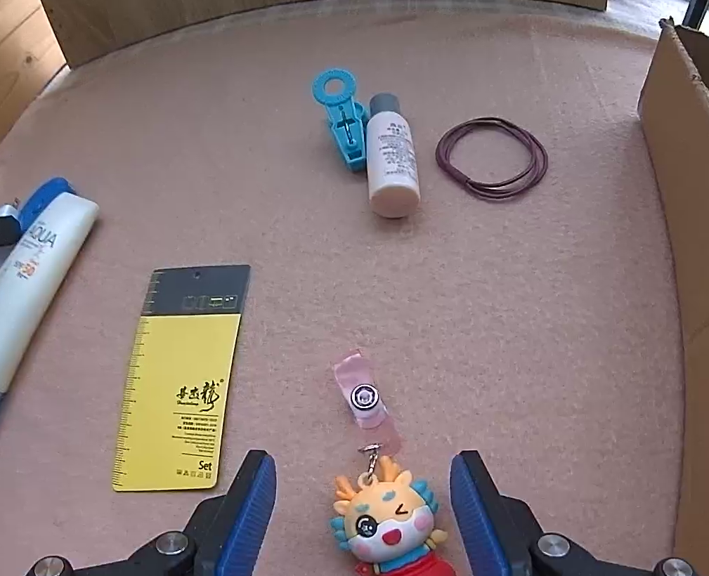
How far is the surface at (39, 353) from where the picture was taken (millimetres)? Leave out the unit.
180
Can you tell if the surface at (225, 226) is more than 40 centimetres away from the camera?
no
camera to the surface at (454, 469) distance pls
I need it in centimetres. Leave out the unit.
10.8
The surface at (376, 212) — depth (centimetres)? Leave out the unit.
17.6
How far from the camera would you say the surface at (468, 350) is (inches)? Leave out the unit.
5.8
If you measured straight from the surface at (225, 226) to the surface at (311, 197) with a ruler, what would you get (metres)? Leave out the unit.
0.042
